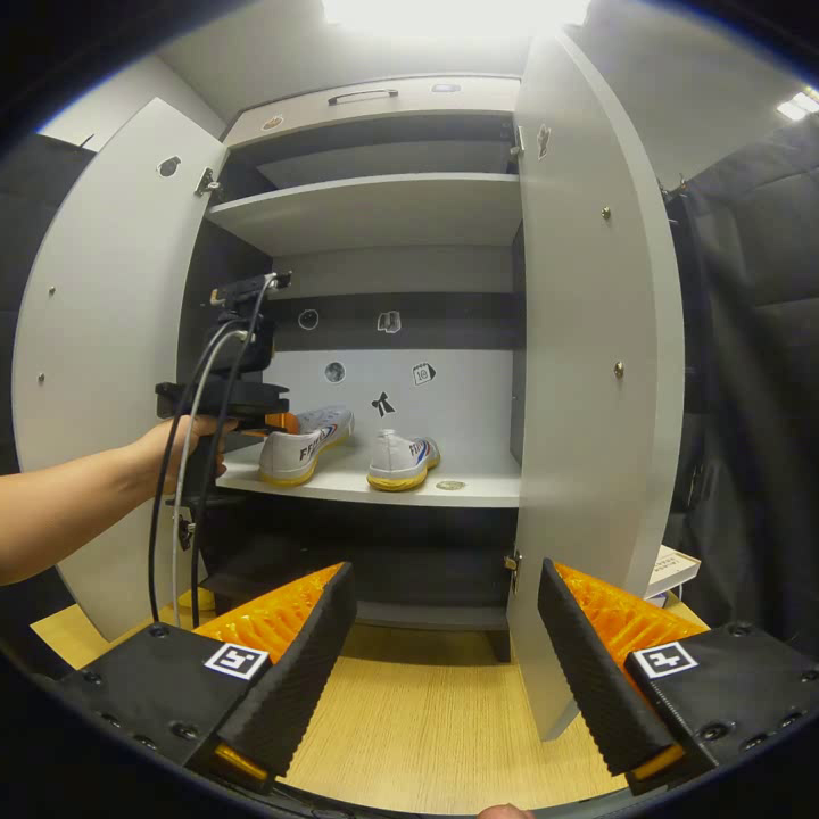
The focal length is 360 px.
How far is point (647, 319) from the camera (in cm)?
13.2
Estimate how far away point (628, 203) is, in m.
0.13
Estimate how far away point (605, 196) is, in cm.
15.0
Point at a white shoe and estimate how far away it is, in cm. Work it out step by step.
Location: (403, 456)
Opposite edges: (372, 457), (429, 469)
Size in the image = √((429 - 372)² + (469 - 457)²) = 58 px
Physical size ≈ 7.1 cm
Distance = focal length · physical size / size in the image = 360 · 7.1 / 58 = 44.1 cm
